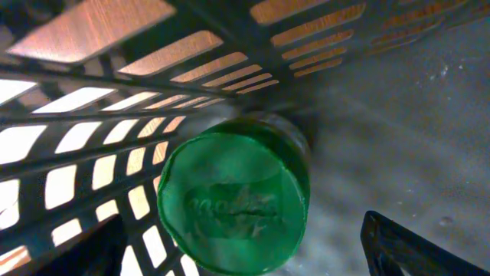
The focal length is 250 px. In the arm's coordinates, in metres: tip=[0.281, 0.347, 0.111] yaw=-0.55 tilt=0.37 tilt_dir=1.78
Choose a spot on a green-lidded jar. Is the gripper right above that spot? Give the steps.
Green-lidded jar: pixel (233, 188)
Spot straight below the gripper: (248, 216)
Offset right in the picture: about -0.007 m
Offset up in the picture: about 0.011 m
Picture right, in the arm's axes = (cos(yaw), sin(yaw)) = (cos(-0.55), sin(-0.55)) = (0.853, -0.523)
Picture up, in the arm's axes = (-sin(yaw), cos(yaw)) = (0.523, 0.853)
Move = offset right * picture right + offset up * picture up = -0.007 * (0.853, -0.523) + 0.011 * (0.523, 0.853) = (0.000, 0.013) m
Target = tip + move = (0.281, 0.347) + (0.000, 0.013) = (0.281, 0.360) m
Distance to move = sqrt(0.000^2 + 0.013^2) = 0.013 m
Lined up (within 0.02 m)? 0.013 < 0.02, so yes
